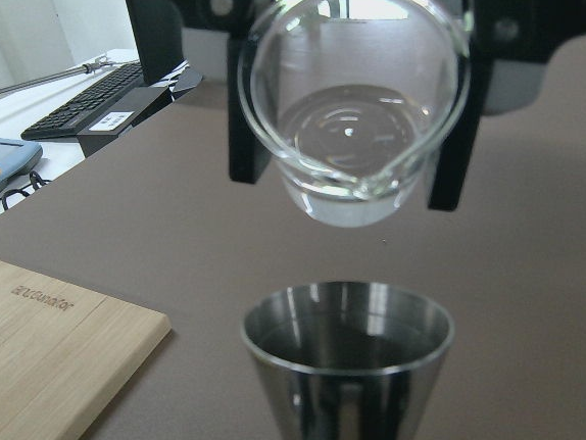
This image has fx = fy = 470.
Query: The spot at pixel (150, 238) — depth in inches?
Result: About 20 inches.
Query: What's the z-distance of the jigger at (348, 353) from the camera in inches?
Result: About 5 inches.
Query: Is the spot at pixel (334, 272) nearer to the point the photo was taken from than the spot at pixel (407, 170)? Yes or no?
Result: No.
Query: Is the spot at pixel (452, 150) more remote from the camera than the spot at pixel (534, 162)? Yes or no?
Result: No.
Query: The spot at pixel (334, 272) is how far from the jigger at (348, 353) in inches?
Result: About 13 inches.
